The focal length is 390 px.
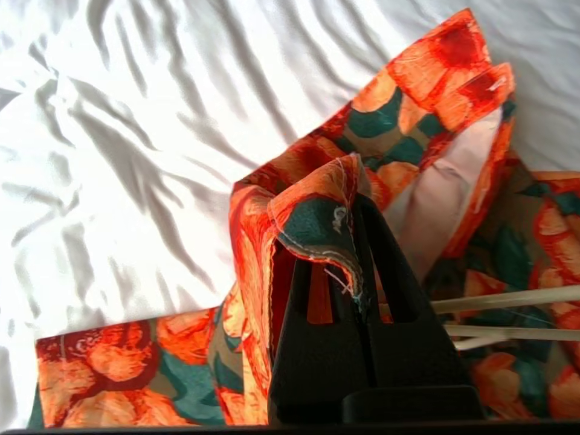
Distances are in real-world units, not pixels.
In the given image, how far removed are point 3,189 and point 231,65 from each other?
0.230 m

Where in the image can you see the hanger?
(563,293)

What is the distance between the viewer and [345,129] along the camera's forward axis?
0.338m

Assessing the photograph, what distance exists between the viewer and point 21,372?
0.904ft

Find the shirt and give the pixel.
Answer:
[451, 163]

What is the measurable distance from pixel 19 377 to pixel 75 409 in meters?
0.053

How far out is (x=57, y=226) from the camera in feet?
1.062

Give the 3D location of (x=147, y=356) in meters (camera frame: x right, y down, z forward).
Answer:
(-0.097, 0.095, 0.269)

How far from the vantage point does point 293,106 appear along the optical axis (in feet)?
1.224

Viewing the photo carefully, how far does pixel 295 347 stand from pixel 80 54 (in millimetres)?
412

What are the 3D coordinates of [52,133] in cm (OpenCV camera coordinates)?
(-21.5, -7.6, 36.2)

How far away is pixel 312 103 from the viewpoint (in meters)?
0.376

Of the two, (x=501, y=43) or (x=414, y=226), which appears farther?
(x=501, y=43)

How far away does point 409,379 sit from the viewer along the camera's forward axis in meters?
0.073

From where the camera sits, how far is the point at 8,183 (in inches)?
13.52

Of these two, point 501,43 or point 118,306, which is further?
point 501,43

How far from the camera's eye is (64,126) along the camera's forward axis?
0.363 meters

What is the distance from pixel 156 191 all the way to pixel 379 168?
0.602 feet

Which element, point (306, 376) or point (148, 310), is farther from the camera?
point (148, 310)
